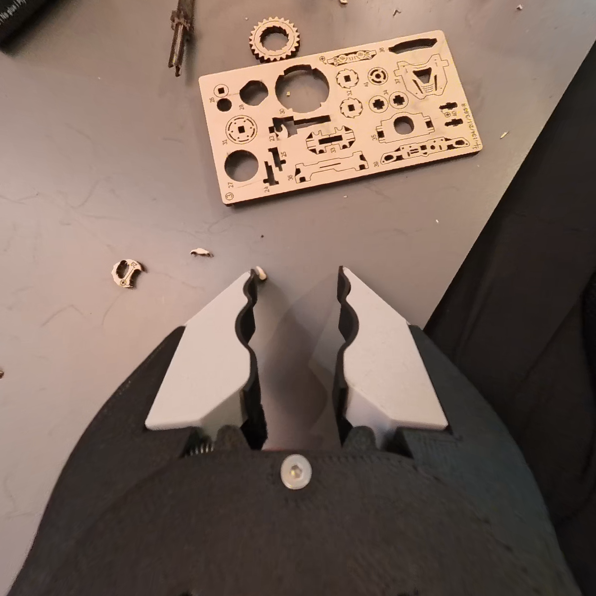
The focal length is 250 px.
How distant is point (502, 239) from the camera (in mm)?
159

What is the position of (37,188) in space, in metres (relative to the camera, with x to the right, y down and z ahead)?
(-0.174, -0.073, 0.167)

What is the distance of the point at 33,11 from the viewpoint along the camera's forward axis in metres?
0.18

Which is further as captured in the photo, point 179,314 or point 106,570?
point 179,314

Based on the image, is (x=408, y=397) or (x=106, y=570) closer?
(x=106, y=570)

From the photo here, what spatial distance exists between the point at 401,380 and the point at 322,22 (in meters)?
0.24

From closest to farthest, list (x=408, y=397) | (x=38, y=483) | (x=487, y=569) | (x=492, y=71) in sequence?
(x=487, y=569) → (x=408, y=397) → (x=38, y=483) → (x=492, y=71)

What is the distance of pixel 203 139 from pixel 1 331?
176 millimetres

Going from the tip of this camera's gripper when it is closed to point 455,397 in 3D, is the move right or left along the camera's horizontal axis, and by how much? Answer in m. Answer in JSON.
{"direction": "right", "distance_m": 0.042}

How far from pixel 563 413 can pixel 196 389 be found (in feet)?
0.64

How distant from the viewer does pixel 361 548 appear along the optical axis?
40 mm

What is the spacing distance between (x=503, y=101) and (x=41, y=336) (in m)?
0.33

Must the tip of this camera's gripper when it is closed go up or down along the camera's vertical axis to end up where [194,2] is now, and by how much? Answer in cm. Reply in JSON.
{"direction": "up", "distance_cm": 19.9}

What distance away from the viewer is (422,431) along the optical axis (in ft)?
0.20

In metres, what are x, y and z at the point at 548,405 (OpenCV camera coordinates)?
(0.142, 0.061, 0.141)

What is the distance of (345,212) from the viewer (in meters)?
0.16

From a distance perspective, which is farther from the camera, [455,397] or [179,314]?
[179,314]

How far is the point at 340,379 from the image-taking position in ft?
0.24

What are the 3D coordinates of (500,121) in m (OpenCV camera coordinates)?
(0.131, -0.114, 0.162)

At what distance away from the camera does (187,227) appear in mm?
161

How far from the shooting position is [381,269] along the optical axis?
15.3 centimetres

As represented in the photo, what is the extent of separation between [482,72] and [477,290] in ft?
0.48

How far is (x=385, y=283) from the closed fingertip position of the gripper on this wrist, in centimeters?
5.3

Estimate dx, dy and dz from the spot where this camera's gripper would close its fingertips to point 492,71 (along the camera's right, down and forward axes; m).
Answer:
(0.129, -0.135, 0.015)

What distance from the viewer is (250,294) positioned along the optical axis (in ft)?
0.39

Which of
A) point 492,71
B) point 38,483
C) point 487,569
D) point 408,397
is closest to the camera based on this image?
point 487,569

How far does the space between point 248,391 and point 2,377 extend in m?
0.19
